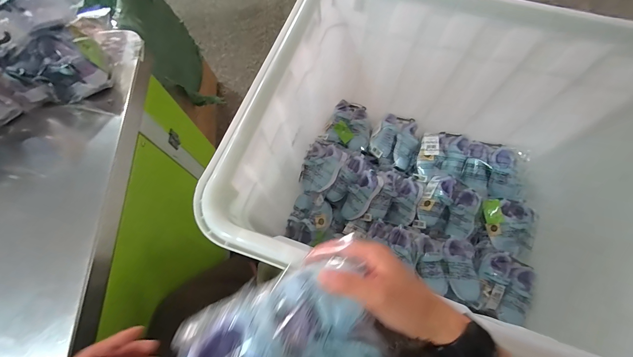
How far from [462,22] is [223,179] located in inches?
27.34

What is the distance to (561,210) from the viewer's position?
823 mm

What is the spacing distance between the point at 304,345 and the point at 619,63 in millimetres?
926

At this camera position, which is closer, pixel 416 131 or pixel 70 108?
pixel 70 108

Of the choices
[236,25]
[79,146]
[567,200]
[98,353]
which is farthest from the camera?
[236,25]

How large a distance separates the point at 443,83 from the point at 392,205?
429 mm

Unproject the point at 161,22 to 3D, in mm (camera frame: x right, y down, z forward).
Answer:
(-486, -487, 849)

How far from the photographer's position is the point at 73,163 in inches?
18.12

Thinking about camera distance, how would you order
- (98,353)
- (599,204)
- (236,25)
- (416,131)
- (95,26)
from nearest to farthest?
(98,353)
(95,26)
(599,204)
(416,131)
(236,25)

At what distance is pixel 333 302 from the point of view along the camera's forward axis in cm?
26.7

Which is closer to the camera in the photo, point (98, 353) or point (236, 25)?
point (98, 353)

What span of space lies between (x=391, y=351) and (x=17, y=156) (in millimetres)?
659

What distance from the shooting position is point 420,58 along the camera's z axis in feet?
2.628

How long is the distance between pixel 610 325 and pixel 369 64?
0.924 m

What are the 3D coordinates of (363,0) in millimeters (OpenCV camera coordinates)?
(127, -479, 732)

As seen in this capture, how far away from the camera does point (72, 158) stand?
0.463m

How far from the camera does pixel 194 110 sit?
106.6 cm

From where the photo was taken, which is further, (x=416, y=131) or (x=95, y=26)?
(x=416, y=131)

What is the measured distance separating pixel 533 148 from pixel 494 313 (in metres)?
0.542

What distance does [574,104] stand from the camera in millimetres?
743

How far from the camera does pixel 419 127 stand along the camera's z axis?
1061 mm

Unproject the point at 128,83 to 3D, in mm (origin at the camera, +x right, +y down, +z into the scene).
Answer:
(-349, -176, 503)

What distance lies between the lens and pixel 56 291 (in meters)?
0.380
